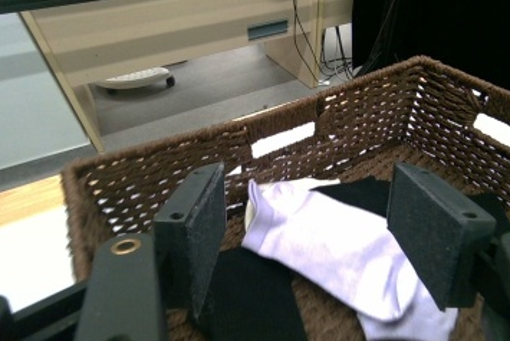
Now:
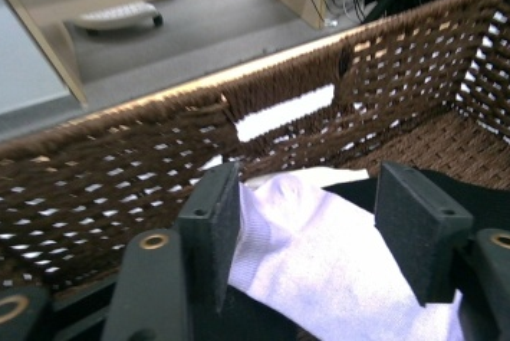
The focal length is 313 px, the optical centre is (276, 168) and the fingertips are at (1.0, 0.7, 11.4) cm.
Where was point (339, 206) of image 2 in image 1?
[319, 198]
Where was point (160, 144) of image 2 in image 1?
[205, 155]
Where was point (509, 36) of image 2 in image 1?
[430, 91]
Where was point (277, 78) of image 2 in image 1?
[277, 116]
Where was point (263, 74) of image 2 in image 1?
[268, 113]
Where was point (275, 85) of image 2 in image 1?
[276, 121]
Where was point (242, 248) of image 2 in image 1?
[255, 222]
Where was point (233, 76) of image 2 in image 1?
[249, 116]
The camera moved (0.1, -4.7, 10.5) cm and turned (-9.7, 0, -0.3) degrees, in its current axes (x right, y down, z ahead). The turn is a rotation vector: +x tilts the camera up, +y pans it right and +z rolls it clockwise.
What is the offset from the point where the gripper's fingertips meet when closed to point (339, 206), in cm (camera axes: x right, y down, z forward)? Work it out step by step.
In image 1: (319, 198)
Lens distortion: small
Without the rotation = (319, 198) rotated by (9.7, 0, 0.3) degrees = (319, 145)
Parallax in y = 145 - 206 = -61 px
Pixels from centre = 145 - 168 = -23 px
Depth = (focal length * move down - pixels from centre * move ahead) / parallax = (313 * (-4.7) - (-23) * 10.5) / (-61) = (-1471.1 - (-241.5)) / (-61) = -1229.6 / (-61) = 20.2 cm
Right of the camera = (x - centre x) * depth / focal length = (339 - 276) * 20.2 / 313 = 4.1 cm
Down from the camera = (y - centre y) * depth / focal length = (206 - 168) * 20.2 / 313 = 2.5 cm
Offset = (right, down, depth) - fingertips = (4.1, 2.5, 20.2) - (1.0, 0.7, 11.4) = (3.1, 1.8, 8.8) cm
If I closed now, would that point be between the fingertips? no
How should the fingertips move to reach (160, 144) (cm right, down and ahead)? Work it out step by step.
In image 1: (205, 155)
Lens distortion: small
Without the rotation = (205, 155) rotated by (9.7, 0, 0.3) degrees = (204, 101)
Parallax in x = 204 - 160 = 44 px
Pixels from centre = 204 - 276 = -72 px
Depth = (focal length * move right - pixels from centre * move ahead) / parallax = (313 * 0.1 - (-72) * 10.5) / 44 = (31.3 - (-756)) / 44 = 787.3 / 44 = 17.9 cm
Right of the camera = (x - centre x) * depth / focal length = (160 - 276) * 17.9 / 313 = -6.6 cm
Down from the camera = (y - centre y) * depth / focal length = (144 - 168) * 17.9 / 313 = -1.4 cm
Offset = (right, down, depth) - fingertips = (-6.6, -1.4, 17.9) - (1.0, 0.7, 11.4) = (-7.6, -2.1, 6.5) cm
If I closed now, would that point be between the fingertips? no
